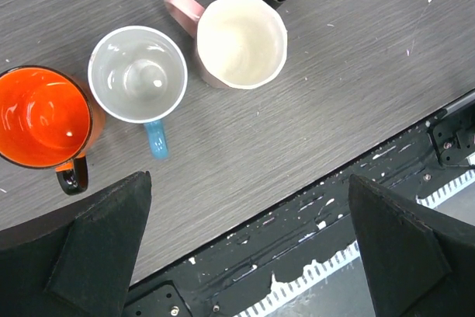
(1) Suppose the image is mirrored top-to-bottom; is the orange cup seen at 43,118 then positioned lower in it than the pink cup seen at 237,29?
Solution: no
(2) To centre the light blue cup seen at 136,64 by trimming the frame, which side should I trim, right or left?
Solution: right
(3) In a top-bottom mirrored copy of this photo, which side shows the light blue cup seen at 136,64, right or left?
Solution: left
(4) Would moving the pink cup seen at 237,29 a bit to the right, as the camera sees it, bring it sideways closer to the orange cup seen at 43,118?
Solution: no
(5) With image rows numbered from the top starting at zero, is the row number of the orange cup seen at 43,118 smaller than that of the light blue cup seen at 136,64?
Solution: no
